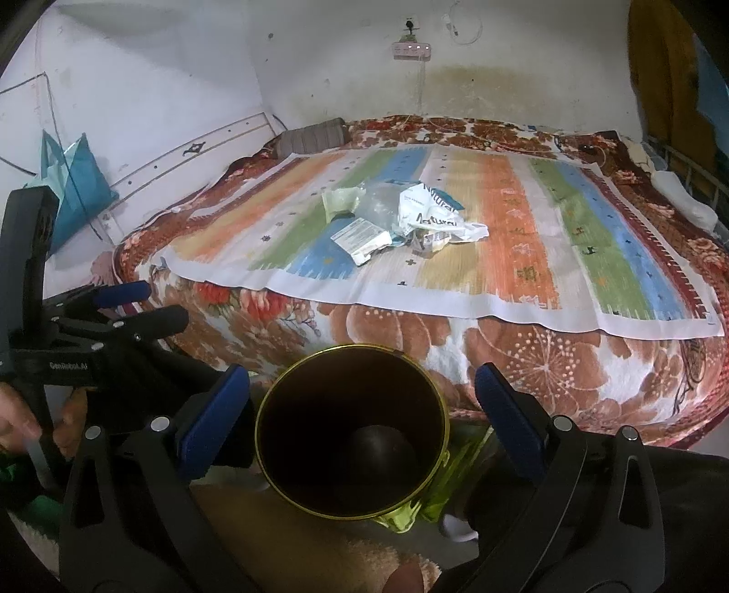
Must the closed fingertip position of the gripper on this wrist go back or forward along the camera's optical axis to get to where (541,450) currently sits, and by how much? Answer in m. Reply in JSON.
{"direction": "back", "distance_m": 0.066}

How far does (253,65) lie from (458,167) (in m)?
1.502

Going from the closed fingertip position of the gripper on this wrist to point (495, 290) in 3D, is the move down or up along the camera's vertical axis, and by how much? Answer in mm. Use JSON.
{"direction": "up", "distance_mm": 34}

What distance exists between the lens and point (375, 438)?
0.516m

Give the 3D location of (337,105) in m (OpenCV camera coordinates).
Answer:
(-0.131, -1.018, 1.318)

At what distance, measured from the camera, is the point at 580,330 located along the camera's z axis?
0.925ft

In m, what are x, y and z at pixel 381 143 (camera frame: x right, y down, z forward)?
(0.089, -0.640, 1.113)

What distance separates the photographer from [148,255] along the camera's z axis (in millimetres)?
657

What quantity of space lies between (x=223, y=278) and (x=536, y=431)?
21.44 inches

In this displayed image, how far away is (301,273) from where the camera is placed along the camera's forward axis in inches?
18.36

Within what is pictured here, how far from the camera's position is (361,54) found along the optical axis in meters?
1.062

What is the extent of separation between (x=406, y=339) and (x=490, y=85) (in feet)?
4.228

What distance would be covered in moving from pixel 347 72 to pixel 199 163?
898mm

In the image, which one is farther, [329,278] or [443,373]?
[329,278]

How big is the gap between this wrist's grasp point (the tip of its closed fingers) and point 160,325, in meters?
0.118

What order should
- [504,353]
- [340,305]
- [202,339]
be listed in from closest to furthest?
[504,353]
[340,305]
[202,339]

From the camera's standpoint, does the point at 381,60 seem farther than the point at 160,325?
Yes

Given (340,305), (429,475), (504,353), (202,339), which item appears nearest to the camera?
(429,475)

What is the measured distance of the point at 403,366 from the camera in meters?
0.374

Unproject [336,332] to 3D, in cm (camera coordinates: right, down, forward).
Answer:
(-3.5, 6.3, 40.3)

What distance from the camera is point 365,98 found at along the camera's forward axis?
4.054 ft

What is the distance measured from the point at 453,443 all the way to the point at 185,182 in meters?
1.455

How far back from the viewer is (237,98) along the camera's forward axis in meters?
1.240

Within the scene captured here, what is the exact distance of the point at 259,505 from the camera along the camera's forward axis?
0.898ft

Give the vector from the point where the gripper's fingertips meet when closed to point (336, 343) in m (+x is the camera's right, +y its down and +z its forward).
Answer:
(-0.038, 0.044, 0.281)

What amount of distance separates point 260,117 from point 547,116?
62.65 inches

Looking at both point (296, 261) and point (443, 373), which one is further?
point (296, 261)
